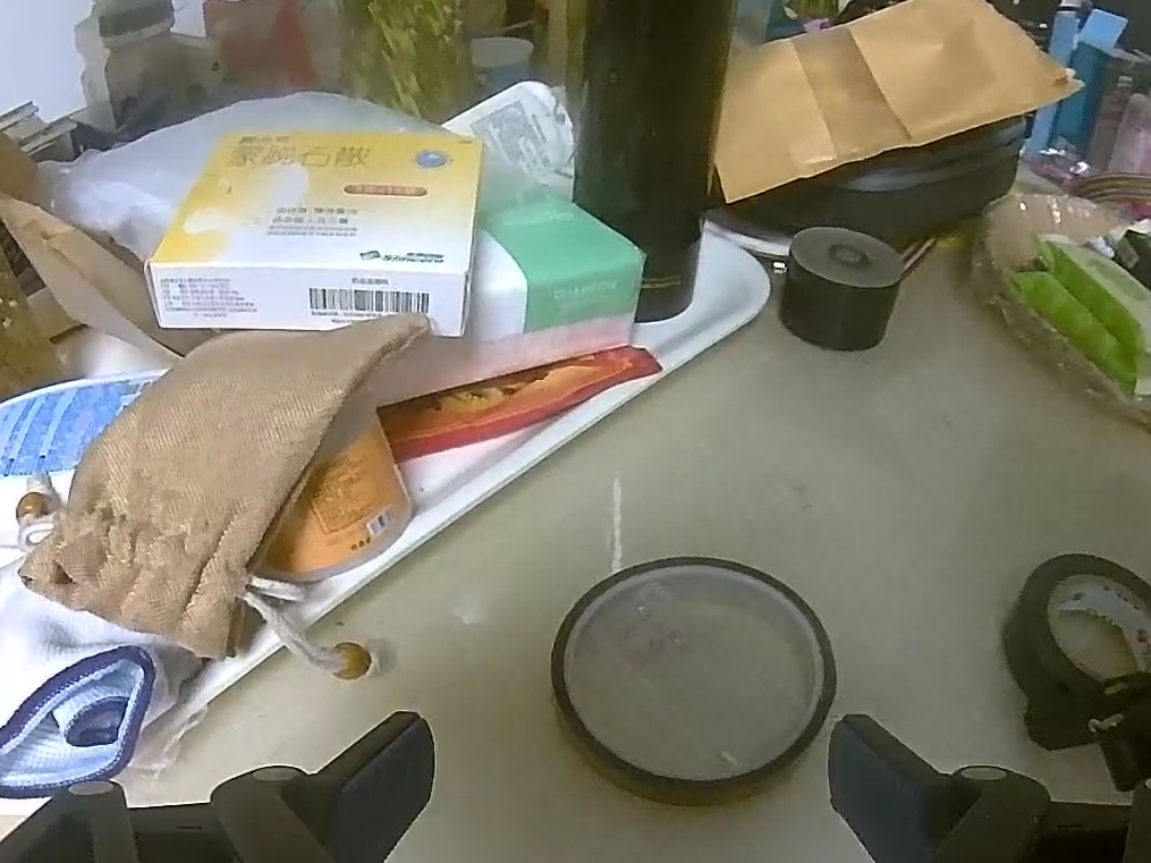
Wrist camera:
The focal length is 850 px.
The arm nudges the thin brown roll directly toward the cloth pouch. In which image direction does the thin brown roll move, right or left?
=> left
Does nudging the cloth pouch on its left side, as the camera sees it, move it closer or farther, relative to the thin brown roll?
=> closer
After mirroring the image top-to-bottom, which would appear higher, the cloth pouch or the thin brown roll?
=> the thin brown roll
